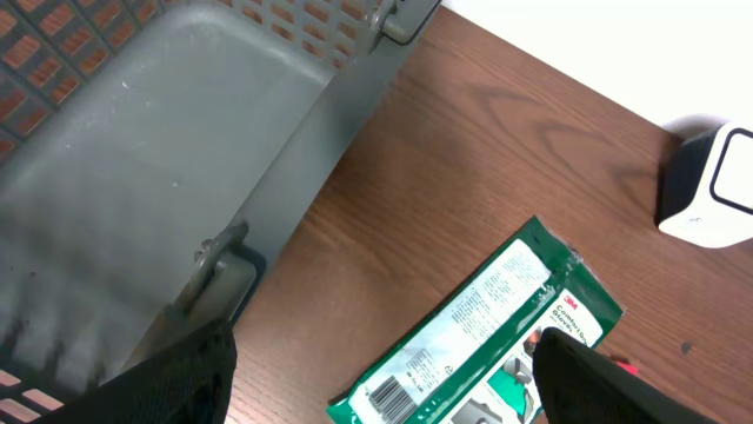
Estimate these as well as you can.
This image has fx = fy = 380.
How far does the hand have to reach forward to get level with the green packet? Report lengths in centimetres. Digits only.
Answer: 18.3
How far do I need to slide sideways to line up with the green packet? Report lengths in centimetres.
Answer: right 6.9
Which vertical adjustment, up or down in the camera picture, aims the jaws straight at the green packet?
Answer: down
